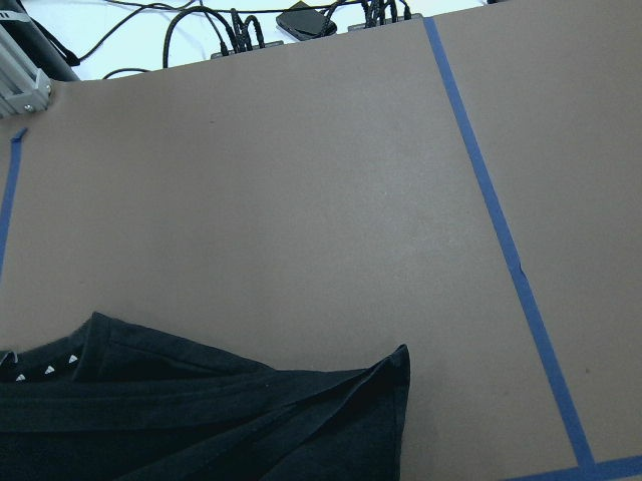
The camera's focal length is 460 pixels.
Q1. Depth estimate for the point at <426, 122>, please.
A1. approximately 396 millimetres

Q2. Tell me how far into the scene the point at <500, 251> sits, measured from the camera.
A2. approximately 339 millimetres

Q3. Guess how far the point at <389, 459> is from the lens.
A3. approximately 283 millimetres

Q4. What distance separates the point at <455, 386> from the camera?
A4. approximately 302 millimetres

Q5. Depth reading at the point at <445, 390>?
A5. approximately 301 millimetres

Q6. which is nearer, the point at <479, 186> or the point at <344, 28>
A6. the point at <479, 186>

